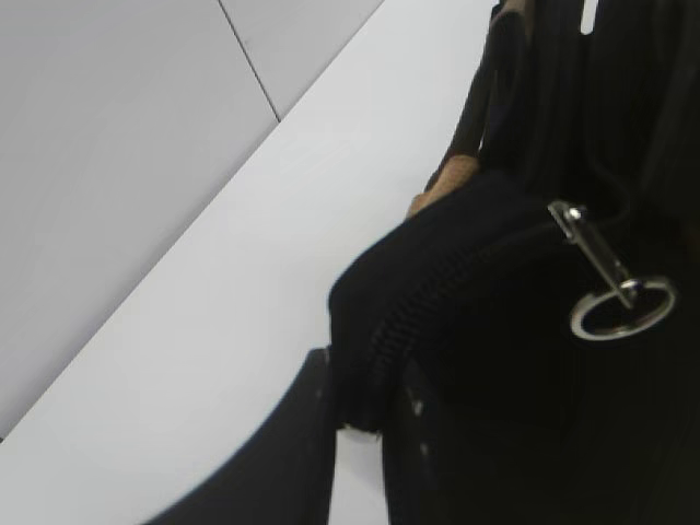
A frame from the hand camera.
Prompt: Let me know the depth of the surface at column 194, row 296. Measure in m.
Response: around 0.434m

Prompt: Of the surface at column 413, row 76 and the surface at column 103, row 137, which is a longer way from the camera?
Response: the surface at column 413, row 76

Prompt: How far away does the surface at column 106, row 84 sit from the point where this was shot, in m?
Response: around 0.347m

